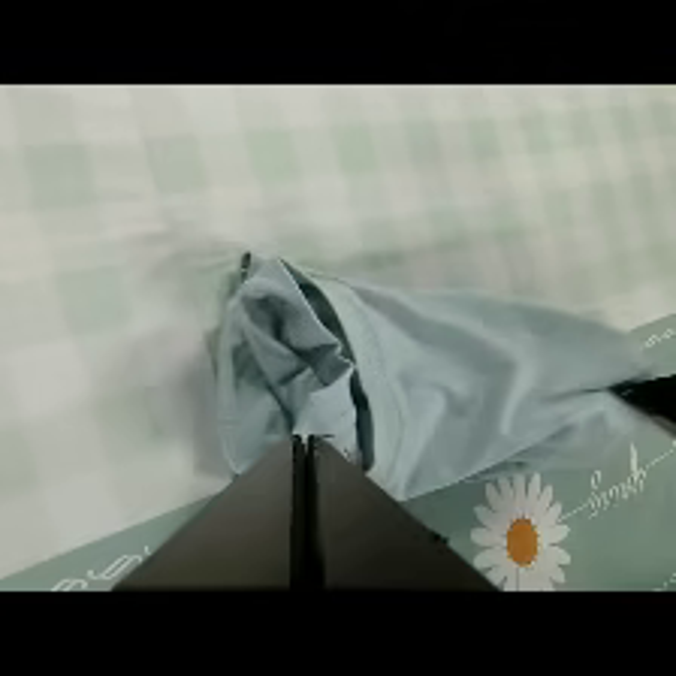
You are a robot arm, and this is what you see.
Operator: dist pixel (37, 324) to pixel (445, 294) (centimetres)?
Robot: 31.7 cm.
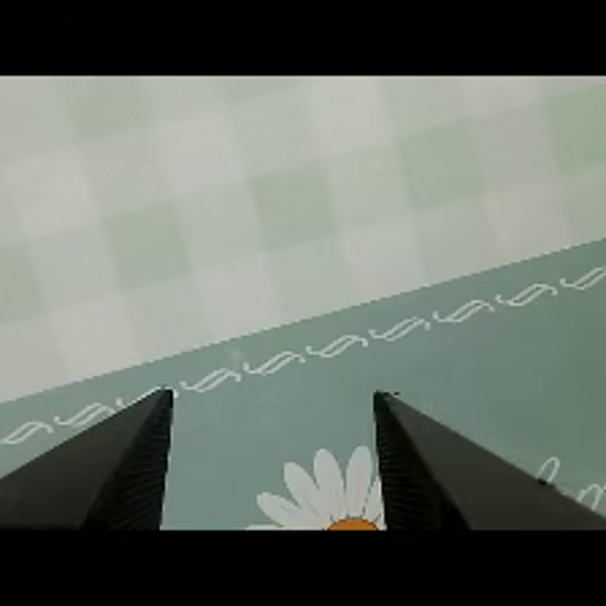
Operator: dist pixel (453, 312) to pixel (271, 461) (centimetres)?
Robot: 12.6 cm.
